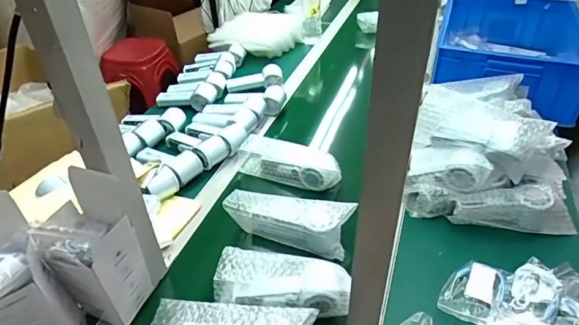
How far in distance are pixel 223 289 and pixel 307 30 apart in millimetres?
980

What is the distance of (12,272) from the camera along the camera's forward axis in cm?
45.4

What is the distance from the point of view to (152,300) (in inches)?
25.60

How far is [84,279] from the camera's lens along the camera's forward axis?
1.666ft

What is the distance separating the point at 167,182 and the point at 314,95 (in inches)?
36.55

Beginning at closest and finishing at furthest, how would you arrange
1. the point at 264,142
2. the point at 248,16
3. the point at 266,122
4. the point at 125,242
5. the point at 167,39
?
the point at 125,242 → the point at 264,142 → the point at 266,122 → the point at 248,16 → the point at 167,39

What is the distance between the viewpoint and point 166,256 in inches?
27.31

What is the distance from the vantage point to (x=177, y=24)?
2104 millimetres

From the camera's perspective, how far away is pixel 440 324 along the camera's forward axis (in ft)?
1.921

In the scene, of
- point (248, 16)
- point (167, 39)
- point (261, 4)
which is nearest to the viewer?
point (248, 16)

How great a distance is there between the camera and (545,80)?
0.853 metres

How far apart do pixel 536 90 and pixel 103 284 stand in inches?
35.06

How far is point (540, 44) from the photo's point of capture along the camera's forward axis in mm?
1213

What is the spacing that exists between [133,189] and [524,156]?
1.991 feet

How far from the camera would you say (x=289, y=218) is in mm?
682

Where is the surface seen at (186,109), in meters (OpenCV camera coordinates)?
(-0.263, -0.136, 1.060)

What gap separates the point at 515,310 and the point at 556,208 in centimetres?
19.6

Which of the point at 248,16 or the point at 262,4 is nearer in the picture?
the point at 248,16

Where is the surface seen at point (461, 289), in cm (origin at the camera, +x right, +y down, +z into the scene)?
(25.7, 19.0, 61.9)

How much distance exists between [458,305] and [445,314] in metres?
0.027

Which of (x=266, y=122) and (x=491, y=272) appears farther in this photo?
(x=266, y=122)

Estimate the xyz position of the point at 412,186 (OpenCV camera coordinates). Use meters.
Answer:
(0.219, 0.043, 0.737)
